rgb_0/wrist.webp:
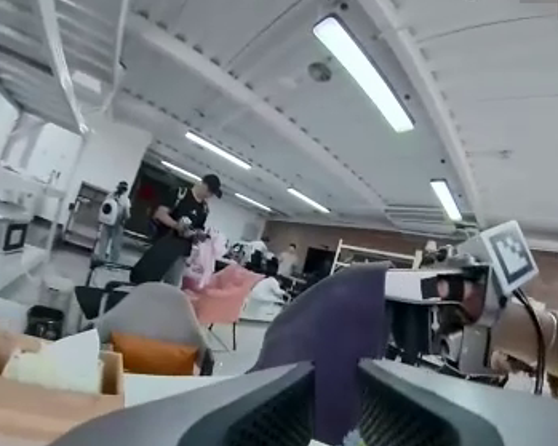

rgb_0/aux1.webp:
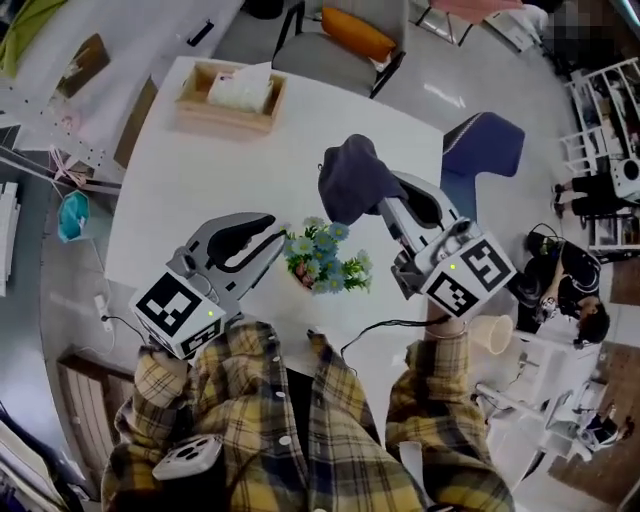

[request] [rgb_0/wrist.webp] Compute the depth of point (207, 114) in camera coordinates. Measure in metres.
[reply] 3.89 meters.
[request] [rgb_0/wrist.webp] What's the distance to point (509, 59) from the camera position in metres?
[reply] 1.12 meters.
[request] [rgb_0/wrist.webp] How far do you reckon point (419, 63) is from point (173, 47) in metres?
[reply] 2.44 meters.
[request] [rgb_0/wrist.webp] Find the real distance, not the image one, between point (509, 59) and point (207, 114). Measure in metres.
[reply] 3.97 meters.
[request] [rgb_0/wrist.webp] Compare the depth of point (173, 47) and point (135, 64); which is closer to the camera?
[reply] Point (173, 47).
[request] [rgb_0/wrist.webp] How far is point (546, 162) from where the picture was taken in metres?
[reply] 1.66 meters.
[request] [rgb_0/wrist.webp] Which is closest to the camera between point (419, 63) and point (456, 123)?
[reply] Point (419, 63).
